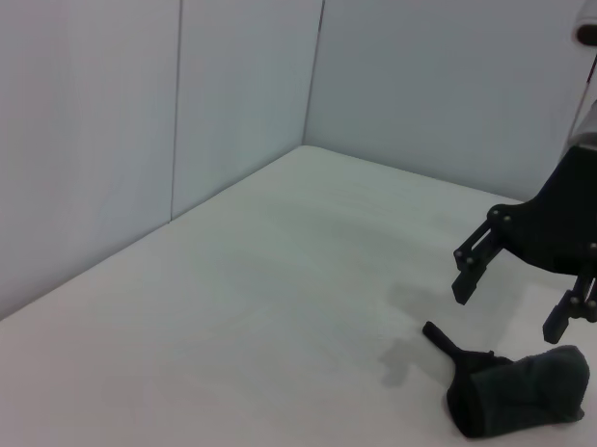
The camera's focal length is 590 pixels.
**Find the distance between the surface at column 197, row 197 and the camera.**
0.717 m

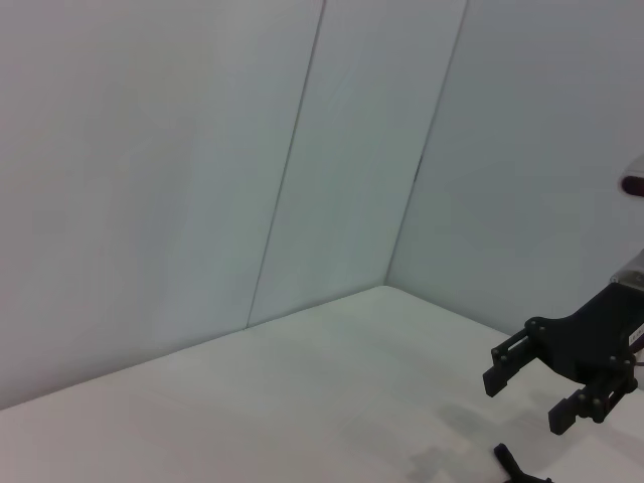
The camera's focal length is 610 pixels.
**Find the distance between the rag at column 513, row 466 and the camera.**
0.574 m

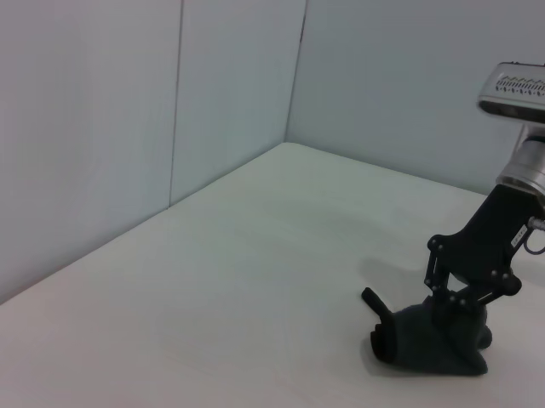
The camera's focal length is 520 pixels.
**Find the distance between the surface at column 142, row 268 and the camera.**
0.549 m

